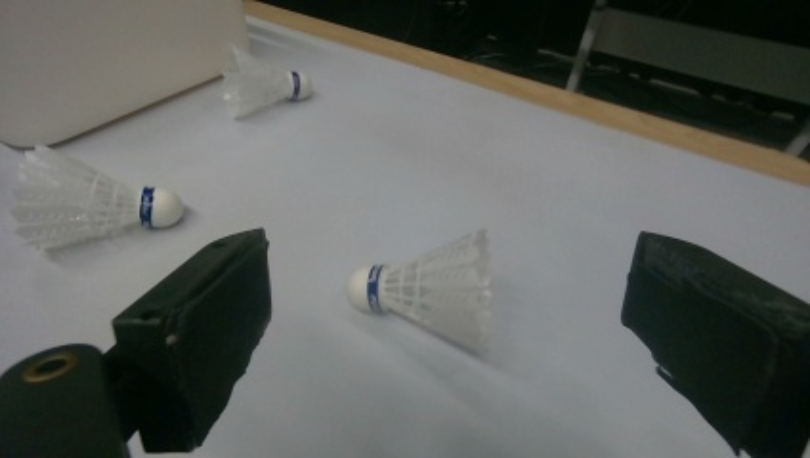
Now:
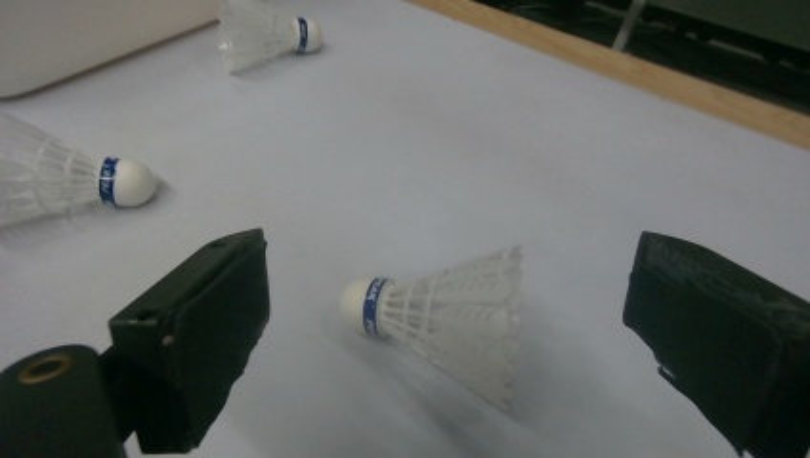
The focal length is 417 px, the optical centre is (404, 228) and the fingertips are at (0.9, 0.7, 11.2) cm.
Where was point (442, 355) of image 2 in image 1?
[431, 314]
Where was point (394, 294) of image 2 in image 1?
[391, 274]
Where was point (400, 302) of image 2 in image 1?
[396, 278]
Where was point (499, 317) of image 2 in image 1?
[471, 275]
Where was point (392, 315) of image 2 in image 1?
[390, 290]
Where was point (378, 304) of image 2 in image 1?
[379, 284]
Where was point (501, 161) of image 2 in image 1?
[470, 176]
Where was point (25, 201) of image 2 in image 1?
[81, 223]
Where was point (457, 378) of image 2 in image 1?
[445, 335]
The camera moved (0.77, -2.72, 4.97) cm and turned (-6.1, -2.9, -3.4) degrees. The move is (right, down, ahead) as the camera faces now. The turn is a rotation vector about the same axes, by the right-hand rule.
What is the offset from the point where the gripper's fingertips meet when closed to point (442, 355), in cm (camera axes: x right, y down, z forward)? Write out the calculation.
Match in image 1: (431, 314)
Lens distortion: small
Corrected for the turn = (431, 314) rotated by (6.1, 2.9, 3.4) degrees = (448, 271)
Shift in y = 271 − 355 = -84 px
Pixels from centre = 271 − 228 = 43 px
Depth = (focal length × move down − pixels from centre × move ahead) ÷ shift = (417 × (-2.72) − 43 × 4.97) ÷ (-84) = (-1134.24 − 213.71) ÷ (-84) = -1347.95 ÷ (-84) = 16.0 cm
Right of the camera = (x − centre x) × depth ÷ focal length = (442 − 404) × 16.0 ÷ 417 = 1.5 cm
Down from the camera = (y − centre y) × depth ÷ focal length = (355 − 228) × 16.0 ÷ 417 = 4.9 cm
From the fingertips = (right, down, depth) − fingertips = (1.5, 4.9, 16.0) − (0.9, 0.7, 11.2) = (0.6, 4.2, 4.8) cm
Between the fingers? no
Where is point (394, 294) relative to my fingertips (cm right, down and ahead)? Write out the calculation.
Match in image 1: (391, 274)
Lens distortion: small
Corrected for the turn = (391, 274) rotated by (6.1, 2.9, 3.4) degrees = (411, 229)
Shift in y = 229 − 294 = -65 px
Pixels from centre = 229 − 228 = 1 px
Depth = (focal length × move down − pixels from centre × move ahead) ÷ shift = (417 × (-2.72) − 1 × 4.97) ÷ (-65) = (-1134.24 − 4.97) ÷ (-65) = -1139.21 ÷ (-65) = 17.5 cm
Right of the camera = (x − centre x) × depth ÷ focal length = (394 − 404) × 17.5 ÷ 417 = -0.4 cm
Down from the camera = (y − centre y) × depth ÷ focal length = (294 − 228) × 17.5 ÷ 417 = 2.8 cm
From the fingertips = (right, down, depth) − fingertips = (-0.4, 2.8, 17.5) − (0.9, 0.7, 11.2) = (-1.3, 2.1, 6.3) cm
Between the fingers? no
